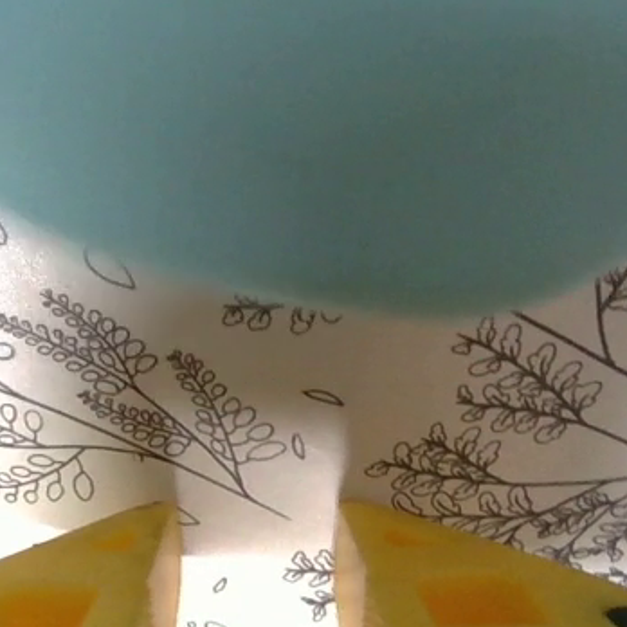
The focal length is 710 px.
the case in-plane TCP correction: Right 0.5 centimetres and up 6.3 centimetres
viewer distance to the case: 6.3 centimetres
